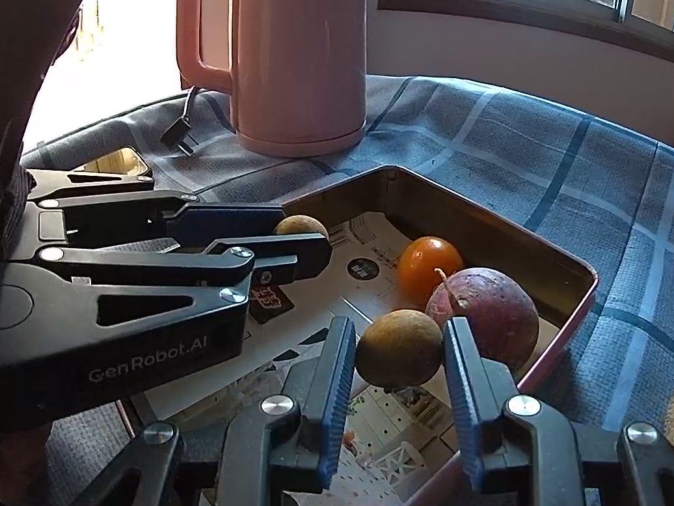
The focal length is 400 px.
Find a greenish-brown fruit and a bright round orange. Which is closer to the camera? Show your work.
Greenish-brown fruit: at (399, 348), depth ~ 11.6 cm
Bright round orange: at (417, 277), depth ~ 20.1 cm
Depths: 11.6 < 20.1
Answer: greenish-brown fruit
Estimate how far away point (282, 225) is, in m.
0.17
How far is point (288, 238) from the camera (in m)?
0.15
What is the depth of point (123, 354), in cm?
6.5
